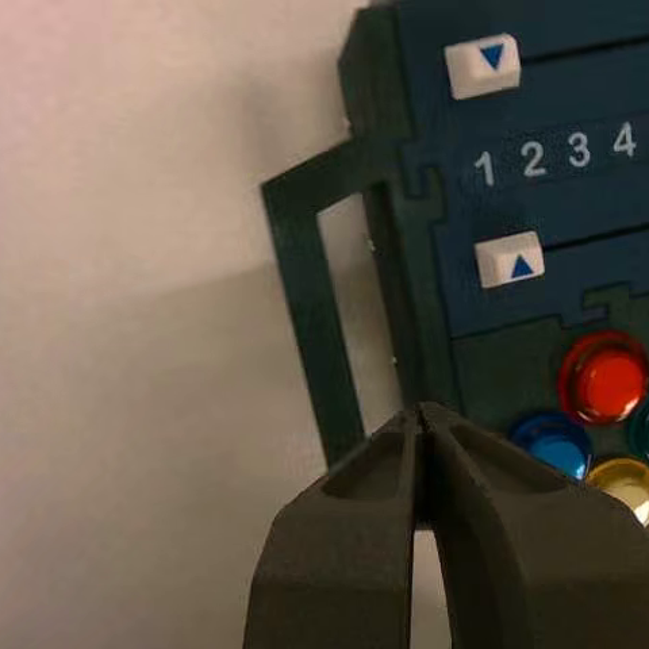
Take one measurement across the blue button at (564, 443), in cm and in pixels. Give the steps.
Physical span: about 2.8 cm
Edge pixels: (520, 419), (591, 459)
Span in pixels = sqrt((591 - 520)^2 + (459 - 419)^2) = 81 px
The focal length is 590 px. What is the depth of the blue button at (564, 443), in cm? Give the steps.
Depth = focal length * physical span / span in pixels = 590 * 2.8 / 81 = 20.4 cm
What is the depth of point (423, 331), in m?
0.195
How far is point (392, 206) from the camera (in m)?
0.182
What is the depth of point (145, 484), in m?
0.269
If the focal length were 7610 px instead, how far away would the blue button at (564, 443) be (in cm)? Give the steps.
Depth = focal length * physical span / span in pixels = 7610 * 2.8 / 81 = 263.1 cm
